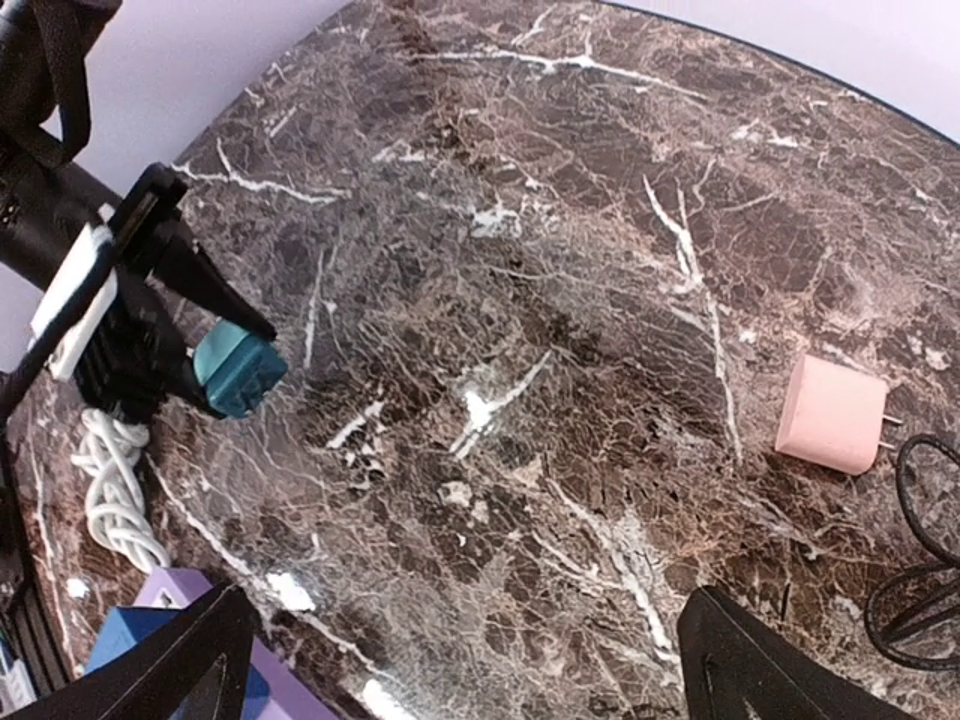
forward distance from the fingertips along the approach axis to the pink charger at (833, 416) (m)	0.086
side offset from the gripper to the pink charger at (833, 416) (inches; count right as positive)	5.9
